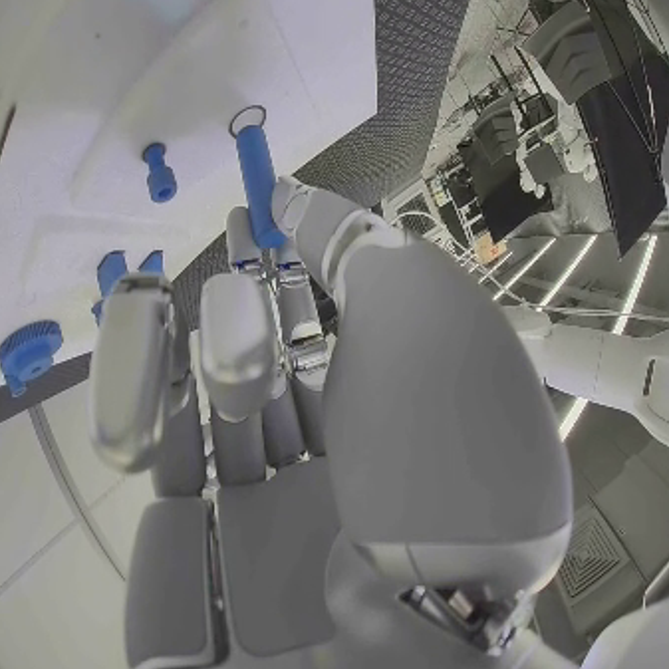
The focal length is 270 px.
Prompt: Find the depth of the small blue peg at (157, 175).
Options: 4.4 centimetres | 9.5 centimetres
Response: 9.5 centimetres

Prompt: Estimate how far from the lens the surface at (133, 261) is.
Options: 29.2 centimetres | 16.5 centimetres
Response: 16.5 centimetres

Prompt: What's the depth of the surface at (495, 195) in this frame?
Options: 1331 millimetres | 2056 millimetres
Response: 2056 millimetres

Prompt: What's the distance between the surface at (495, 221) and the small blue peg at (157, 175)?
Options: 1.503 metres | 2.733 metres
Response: 2.733 metres

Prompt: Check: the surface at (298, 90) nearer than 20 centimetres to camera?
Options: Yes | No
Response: Yes

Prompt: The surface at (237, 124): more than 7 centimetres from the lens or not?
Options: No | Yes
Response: Yes

